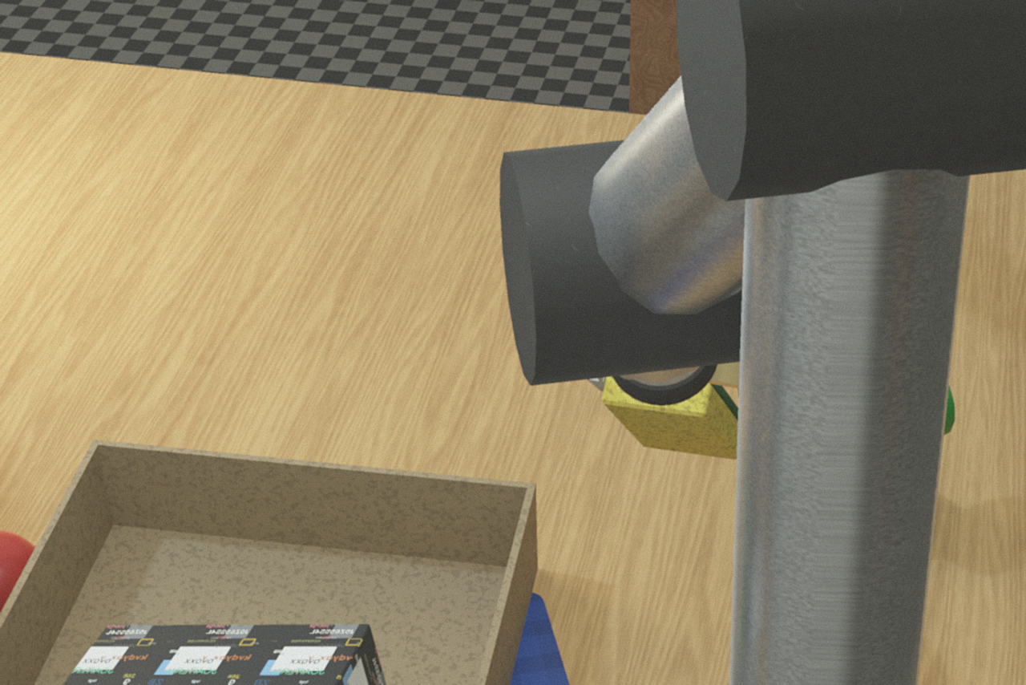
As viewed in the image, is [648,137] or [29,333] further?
[29,333]

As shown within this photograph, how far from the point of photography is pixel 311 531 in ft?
4.40

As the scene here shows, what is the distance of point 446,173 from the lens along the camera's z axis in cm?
172.6

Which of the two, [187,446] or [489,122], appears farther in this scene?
[489,122]

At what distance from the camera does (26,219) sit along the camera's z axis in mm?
1684

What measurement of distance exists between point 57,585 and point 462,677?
26.8 cm

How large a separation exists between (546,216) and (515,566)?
406 millimetres

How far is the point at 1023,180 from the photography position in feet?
5.56

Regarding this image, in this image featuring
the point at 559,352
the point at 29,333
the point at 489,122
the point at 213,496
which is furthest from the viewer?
the point at 489,122

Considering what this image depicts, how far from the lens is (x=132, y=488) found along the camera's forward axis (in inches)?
52.97

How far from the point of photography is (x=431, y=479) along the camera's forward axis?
129.3 centimetres

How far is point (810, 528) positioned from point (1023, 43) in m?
0.22

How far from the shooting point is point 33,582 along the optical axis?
48.69 inches

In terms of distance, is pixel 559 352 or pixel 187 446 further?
pixel 187 446

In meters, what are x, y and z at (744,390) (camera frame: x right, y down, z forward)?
(0.092, 0.019, 0.796)

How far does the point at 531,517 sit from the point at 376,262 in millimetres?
403

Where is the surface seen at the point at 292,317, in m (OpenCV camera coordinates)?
(-0.173, -0.020, 1.563)

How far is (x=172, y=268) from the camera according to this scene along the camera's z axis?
5.319ft

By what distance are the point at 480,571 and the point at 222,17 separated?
2522mm

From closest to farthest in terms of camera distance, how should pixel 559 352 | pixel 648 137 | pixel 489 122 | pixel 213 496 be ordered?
pixel 648 137, pixel 559 352, pixel 213 496, pixel 489 122

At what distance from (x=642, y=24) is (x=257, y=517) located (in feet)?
5.46

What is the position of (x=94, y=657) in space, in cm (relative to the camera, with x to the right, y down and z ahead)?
(-22.9, 17.2, 109.1)

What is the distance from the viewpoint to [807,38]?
26.02 inches
